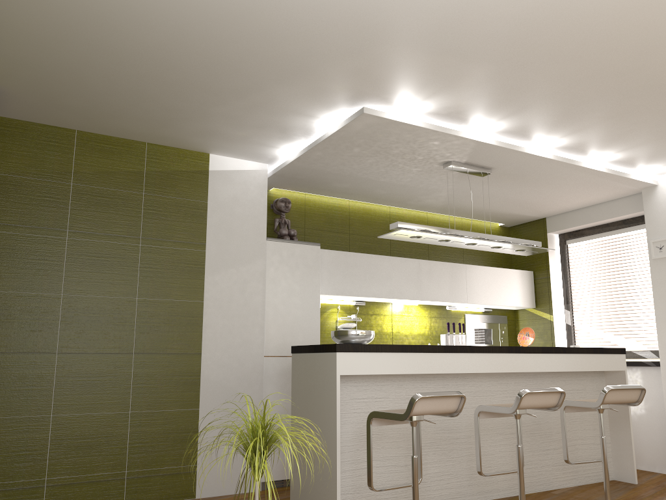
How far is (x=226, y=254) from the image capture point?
15.8ft

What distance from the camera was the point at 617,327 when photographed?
19.9 feet

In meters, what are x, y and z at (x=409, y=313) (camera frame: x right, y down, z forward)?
(0.83, 0.69, 6.24)

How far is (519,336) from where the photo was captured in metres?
5.27

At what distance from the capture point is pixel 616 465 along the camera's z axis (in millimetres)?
5038

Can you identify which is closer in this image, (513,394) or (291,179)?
(513,394)

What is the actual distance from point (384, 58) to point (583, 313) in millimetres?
4356

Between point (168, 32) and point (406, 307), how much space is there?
3980 millimetres

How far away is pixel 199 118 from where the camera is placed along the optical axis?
418cm

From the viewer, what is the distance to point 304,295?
512 cm

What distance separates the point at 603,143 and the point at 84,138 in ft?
13.4

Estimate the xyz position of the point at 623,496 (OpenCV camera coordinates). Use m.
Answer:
(2.23, 1.89, 4.44)

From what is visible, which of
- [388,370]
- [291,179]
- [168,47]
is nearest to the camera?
[168,47]

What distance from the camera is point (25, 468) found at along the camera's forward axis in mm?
3863

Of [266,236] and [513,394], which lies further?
[266,236]

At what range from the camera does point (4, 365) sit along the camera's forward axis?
12.8 feet

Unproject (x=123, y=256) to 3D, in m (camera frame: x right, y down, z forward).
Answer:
(-1.60, 0.05, 4.40)

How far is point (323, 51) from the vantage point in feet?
10.7

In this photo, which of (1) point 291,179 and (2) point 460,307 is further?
(2) point 460,307

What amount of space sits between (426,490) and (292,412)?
3.57 ft

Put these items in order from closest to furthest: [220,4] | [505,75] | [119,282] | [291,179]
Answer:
[220,4], [505,75], [119,282], [291,179]

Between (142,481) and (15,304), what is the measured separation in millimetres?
1554

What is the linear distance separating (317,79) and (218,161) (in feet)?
5.29
